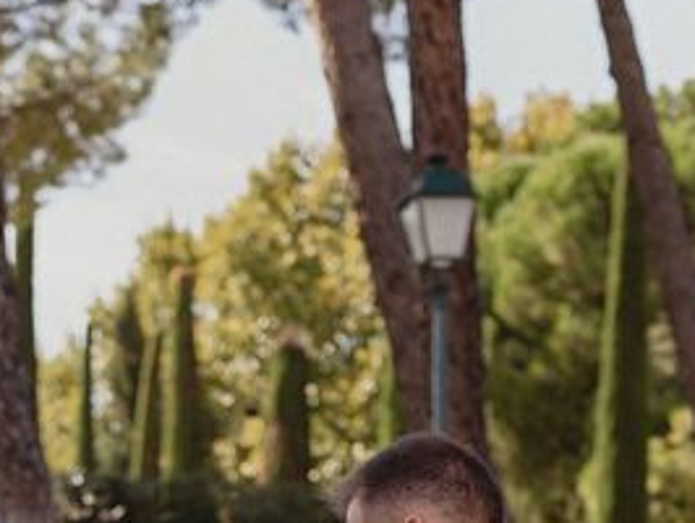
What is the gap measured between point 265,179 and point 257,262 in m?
1.53

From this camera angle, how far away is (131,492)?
29313 mm

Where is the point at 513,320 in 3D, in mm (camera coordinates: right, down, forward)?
(2433, 865, 45050)

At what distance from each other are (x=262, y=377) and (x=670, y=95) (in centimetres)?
882

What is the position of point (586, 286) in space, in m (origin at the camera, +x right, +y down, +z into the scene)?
(3.47, 0.36, 44.65)

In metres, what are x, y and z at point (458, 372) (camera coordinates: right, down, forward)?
(0.65, 0.65, 17.97)

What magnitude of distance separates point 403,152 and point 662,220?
7.79 meters

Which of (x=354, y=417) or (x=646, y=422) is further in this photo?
(x=354, y=417)

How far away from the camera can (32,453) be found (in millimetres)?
16093

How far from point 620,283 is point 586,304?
9105mm

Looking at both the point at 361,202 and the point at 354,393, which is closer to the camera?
the point at 361,202

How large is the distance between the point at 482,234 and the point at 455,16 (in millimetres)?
27292

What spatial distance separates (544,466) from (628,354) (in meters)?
8.96

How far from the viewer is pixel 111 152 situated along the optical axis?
29914mm

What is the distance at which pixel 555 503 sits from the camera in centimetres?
4411

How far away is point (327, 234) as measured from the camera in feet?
177

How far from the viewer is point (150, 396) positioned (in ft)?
151

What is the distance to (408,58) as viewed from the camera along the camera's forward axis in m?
18.9

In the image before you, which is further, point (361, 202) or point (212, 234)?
point (212, 234)

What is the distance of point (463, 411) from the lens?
17950 millimetres

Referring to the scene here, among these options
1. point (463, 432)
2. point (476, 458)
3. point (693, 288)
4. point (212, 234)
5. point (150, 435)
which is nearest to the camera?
point (476, 458)

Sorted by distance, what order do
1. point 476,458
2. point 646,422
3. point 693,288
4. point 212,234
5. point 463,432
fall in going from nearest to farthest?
point 476,458, point 463,432, point 693,288, point 646,422, point 212,234

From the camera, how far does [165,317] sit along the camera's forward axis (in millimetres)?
57453
